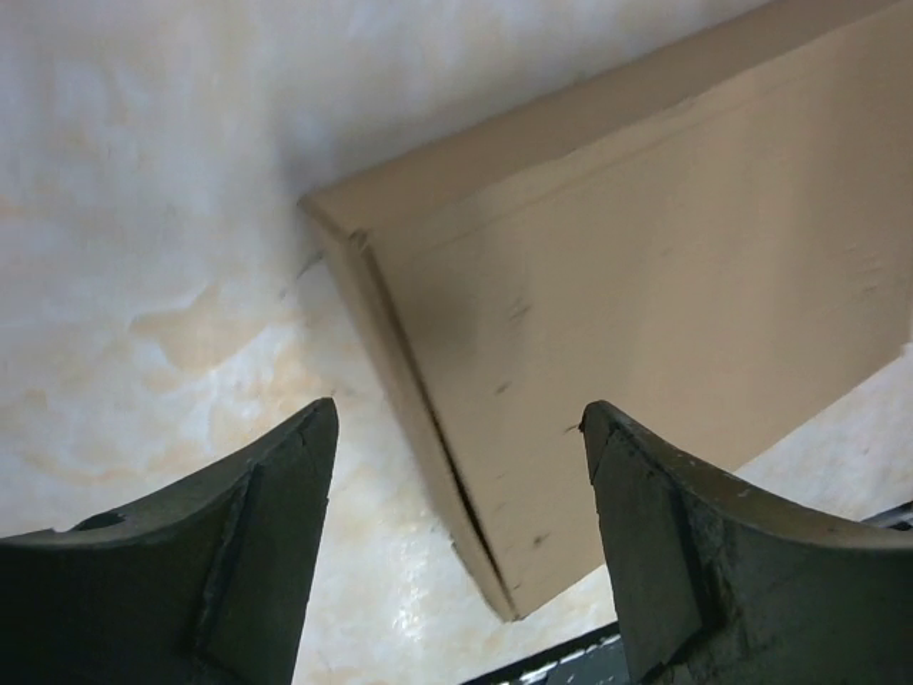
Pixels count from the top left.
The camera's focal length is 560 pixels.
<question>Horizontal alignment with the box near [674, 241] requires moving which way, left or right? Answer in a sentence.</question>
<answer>It's right for the box.</answer>
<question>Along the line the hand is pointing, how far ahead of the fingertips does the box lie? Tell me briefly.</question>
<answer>Still 7.2 centimetres.</answer>
